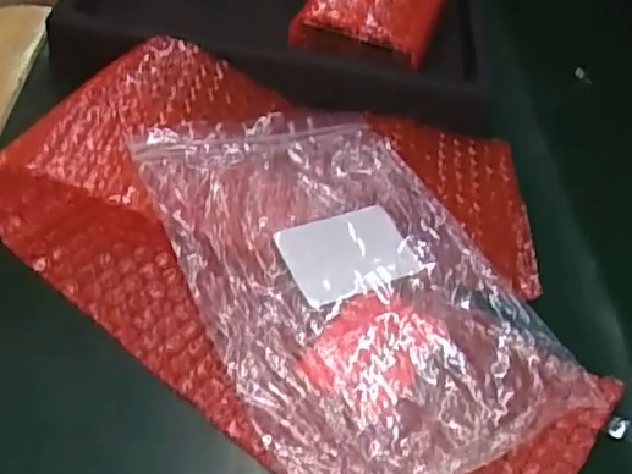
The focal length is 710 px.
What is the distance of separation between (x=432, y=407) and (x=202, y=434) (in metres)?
0.104

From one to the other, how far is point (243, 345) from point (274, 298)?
0.104 feet

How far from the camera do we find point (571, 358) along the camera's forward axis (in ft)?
1.147

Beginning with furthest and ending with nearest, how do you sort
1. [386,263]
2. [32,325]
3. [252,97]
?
[252,97] → [386,263] → [32,325]

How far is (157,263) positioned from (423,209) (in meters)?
0.153

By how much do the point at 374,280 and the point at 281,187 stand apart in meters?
0.079

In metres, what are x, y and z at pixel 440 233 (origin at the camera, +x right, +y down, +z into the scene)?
(0.070, -0.002, 0.401)

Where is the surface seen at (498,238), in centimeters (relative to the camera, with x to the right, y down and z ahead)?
(10.8, 0.1, 42.1)

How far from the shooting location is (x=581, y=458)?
31.3cm

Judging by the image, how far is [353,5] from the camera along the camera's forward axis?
0.500 metres

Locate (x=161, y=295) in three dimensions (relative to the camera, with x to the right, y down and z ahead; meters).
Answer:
(-0.077, 0.029, 0.356)

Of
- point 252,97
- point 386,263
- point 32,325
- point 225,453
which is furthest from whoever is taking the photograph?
point 252,97

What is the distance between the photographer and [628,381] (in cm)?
34.5

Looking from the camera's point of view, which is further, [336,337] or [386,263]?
[386,263]

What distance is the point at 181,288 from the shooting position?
357 mm

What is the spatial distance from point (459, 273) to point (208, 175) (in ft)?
0.477

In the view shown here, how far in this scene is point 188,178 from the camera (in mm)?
389

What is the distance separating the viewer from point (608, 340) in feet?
1.169

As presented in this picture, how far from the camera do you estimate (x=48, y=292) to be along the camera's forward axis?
35.4cm

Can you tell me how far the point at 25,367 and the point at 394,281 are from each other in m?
0.186

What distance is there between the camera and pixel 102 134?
39.2 centimetres

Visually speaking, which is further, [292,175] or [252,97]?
[252,97]

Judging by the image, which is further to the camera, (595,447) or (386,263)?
(386,263)
